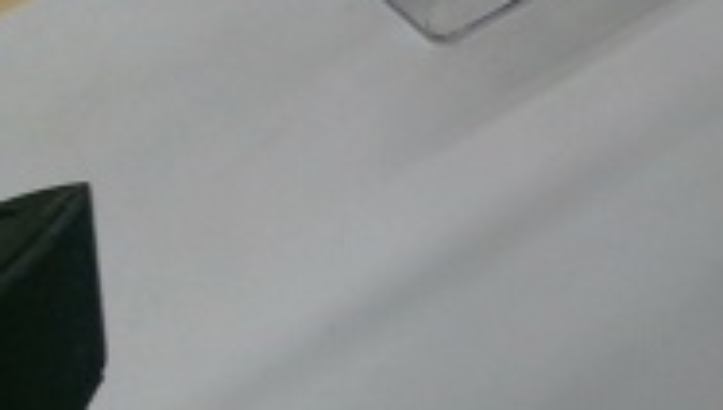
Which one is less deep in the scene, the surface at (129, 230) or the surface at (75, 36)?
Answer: The surface at (129, 230)
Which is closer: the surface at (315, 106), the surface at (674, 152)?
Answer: The surface at (674, 152)
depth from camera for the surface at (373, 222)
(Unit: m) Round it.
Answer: 0.25 meters
